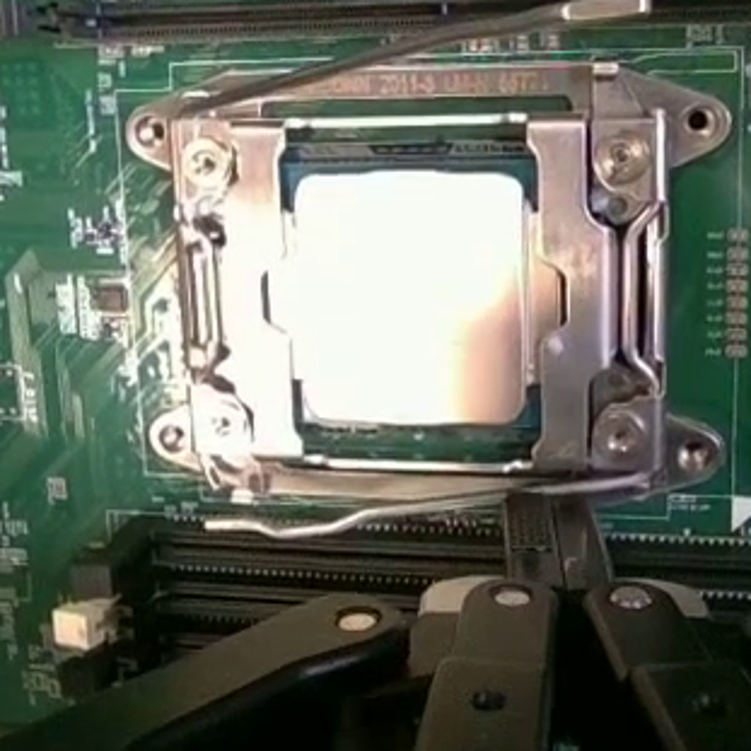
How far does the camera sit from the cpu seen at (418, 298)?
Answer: about 15.7 cm
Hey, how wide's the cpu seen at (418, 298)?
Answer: about 4.3 cm
